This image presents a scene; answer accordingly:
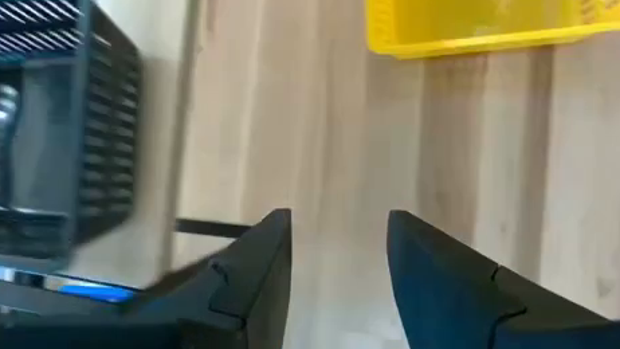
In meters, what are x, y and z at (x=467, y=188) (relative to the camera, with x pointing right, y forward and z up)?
(0.115, 0.317, -0.010)

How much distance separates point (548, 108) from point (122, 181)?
282mm

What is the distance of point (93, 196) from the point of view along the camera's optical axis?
0.176m

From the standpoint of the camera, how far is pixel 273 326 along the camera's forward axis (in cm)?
7.6

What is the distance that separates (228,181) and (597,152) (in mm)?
275

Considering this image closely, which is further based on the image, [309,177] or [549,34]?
[309,177]

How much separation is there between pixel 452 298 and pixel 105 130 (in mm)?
163

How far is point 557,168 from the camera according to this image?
0.994ft

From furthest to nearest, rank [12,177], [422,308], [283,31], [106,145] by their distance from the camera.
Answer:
[283,31]
[12,177]
[106,145]
[422,308]

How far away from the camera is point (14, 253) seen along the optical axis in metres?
0.178

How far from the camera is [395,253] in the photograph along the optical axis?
0.321 feet

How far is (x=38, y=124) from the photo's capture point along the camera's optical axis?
0.785 feet

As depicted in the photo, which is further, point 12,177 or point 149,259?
point 12,177

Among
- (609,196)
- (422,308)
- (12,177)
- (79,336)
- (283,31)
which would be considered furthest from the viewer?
(283,31)

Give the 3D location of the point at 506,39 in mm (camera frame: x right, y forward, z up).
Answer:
(121, 264, 83)

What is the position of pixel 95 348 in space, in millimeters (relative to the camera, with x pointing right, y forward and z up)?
(-17, 35, -14)

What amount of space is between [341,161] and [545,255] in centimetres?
15.8

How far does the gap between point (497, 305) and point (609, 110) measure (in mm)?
302

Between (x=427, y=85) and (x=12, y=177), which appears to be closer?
(x=12, y=177)

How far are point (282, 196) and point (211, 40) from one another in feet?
0.495

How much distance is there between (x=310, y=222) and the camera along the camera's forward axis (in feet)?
1.131

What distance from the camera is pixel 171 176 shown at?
213 millimetres

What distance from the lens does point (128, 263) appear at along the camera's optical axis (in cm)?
21.2
